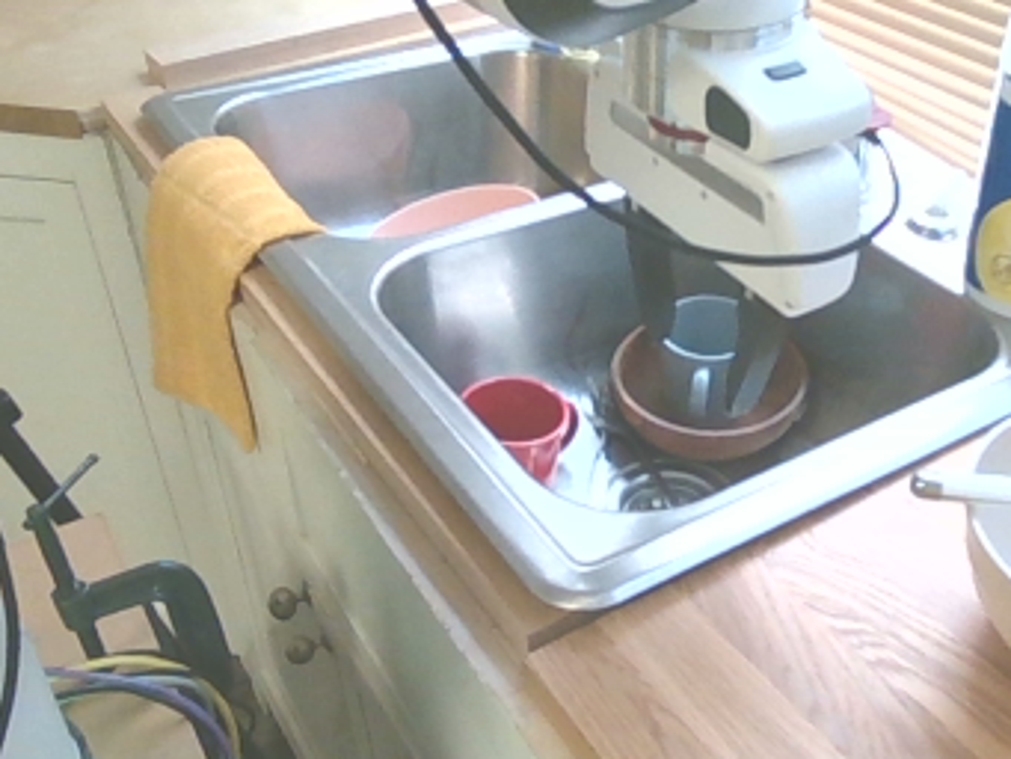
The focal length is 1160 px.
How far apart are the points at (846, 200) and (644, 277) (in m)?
0.180
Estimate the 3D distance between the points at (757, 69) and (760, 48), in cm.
1.1
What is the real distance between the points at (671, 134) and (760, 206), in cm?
5.9
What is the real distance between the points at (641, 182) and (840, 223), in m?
0.141
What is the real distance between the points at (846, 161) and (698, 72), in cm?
7.9
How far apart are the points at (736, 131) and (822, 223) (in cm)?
5.8
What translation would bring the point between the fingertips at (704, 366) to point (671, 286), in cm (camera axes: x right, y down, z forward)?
-1.9, -4.8, 0.8
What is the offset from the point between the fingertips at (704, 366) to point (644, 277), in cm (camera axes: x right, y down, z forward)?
-3.5, -5.3, 0.2
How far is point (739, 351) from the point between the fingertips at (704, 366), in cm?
6.5
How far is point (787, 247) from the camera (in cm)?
53.5
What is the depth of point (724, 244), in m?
0.588
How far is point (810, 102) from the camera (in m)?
0.515
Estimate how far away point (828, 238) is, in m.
0.537
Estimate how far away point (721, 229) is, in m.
0.586
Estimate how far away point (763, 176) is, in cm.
52.6
